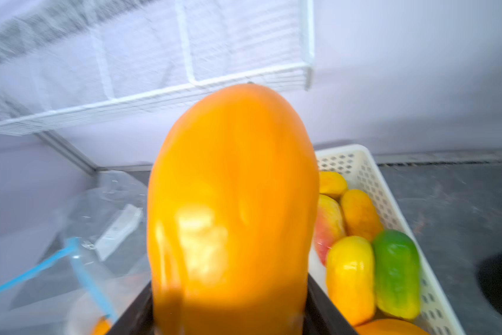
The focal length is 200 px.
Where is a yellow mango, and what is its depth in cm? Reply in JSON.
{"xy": [362, 220], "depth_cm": 31.9}
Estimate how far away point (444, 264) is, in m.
0.294
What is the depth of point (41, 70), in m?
0.440
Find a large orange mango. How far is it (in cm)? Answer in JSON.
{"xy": [234, 181], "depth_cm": 6.2}
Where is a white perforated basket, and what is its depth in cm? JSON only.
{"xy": [350, 160], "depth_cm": 37.1}
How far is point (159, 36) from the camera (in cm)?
33.5
